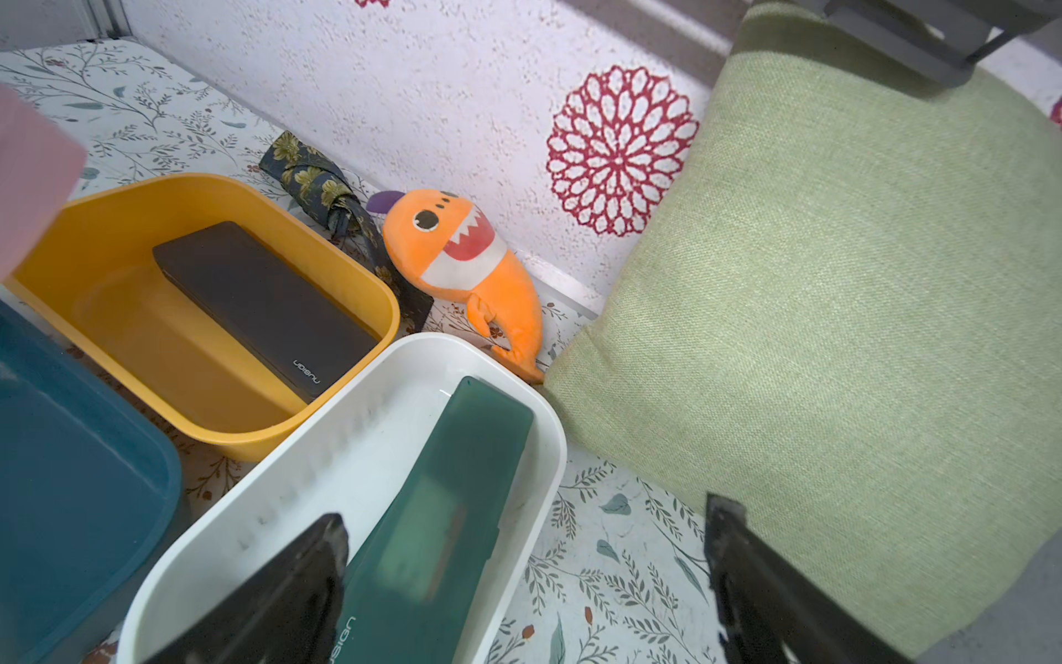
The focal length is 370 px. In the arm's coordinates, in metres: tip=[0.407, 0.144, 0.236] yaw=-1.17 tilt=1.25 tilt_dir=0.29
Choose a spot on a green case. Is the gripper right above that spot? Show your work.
Green case: at (415, 570)
Going straight down, the gripper lands at: (434, 630)
Error right in the image ≈ -0.018 m
Error up in the image ≈ 0.027 m
Image right, in the arm's axes = (cos(yaw), sin(yaw)) = (cos(-1.17), sin(-1.17)) = (0.390, -0.921)
Image up, in the arm's axes = (-sin(yaw), cos(yaw)) = (0.921, 0.390)
Move = error right × image right + error up × image up = -0.018 × (0.390, -0.921) + 0.027 × (0.921, 0.390) = (0.018, 0.027) m
Target = tip + move = (0.407, 0.144) + (0.018, 0.027) = (0.425, 0.171) m
Distance to move = √(0.018² + 0.027²) = 0.032 m
Lined up (within 0.02 m)? 0.032 ≥ 0.02, so no
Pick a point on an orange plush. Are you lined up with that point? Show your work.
Orange plush: at (448, 250)
Going straight down, the gripper lands at: (434, 630)
Error right in the image ≈ -0.042 m (measured in the arm's xy plane; from this camera angle, the point appears right of the landing spot)
Error up in the image ≈ 0.272 m
Image right, in the arm's axes = (cos(yaw), sin(yaw)) = (cos(-1.17), sin(-1.17)) = (0.390, -0.921)
Image up, in the arm's axes = (-sin(yaw), cos(yaw)) = (0.921, 0.390)
Move = error right × image right + error up × image up = -0.042 × (0.390, -0.921) + 0.272 × (0.921, 0.390) = (0.234, 0.145) m
Target = tip + move = (0.407, 0.144) + (0.234, 0.145) = (0.641, 0.289) m
Distance to move = √(0.234² + 0.145²) = 0.275 m
Lined up (within 0.02 m)? 0.275 ≥ 0.02, so no
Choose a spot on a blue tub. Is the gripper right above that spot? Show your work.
Blue tub: at (94, 510)
Going straight down, the gripper lands at: (434, 630)
Error right in the image ≈ -0.213 m
Error up in the image ≈ 0.050 m
Image right, in the arm's axes = (cos(yaw), sin(yaw)) = (cos(-1.17), sin(-1.17)) = (0.390, -0.921)
Image up, in the arm's axes = (-sin(yaw), cos(yaw)) = (0.921, 0.390)
Move = error right × image right + error up × image up = -0.213 × (0.390, -0.921) + 0.050 × (0.921, 0.390) = (-0.037, 0.216) m
Target = tip + move = (0.407, 0.144) + (-0.037, 0.216) = (0.370, 0.360) m
Distance to move = √((-0.037)² + 0.216²) = 0.219 m
Lined up (within 0.02 m)? 0.219 ≥ 0.02, so no
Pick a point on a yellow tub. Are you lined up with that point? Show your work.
Yellow tub: at (90, 280)
Going straight down, the gripper lands at: (434, 630)
Error right in the image ≈ -0.309 m
Error up in the image ≈ 0.197 m
Image right, in the arm's axes = (cos(yaw), sin(yaw)) = (cos(-1.17), sin(-1.17)) = (0.390, -0.921)
Image up, in the arm's axes = (-sin(yaw), cos(yaw)) = (0.921, 0.390)
Move = error right × image right + error up × image up = -0.309 × (0.390, -0.921) + 0.197 × (0.921, 0.390) = (0.061, 0.361) m
Target = tip + move = (0.407, 0.144) + (0.061, 0.361) = (0.468, 0.505) m
Distance to move = √(0.061² + 0.361²) = 0.366 m
Lined up (within 0.02 m)? 0.366 ≥ 0.02, so no
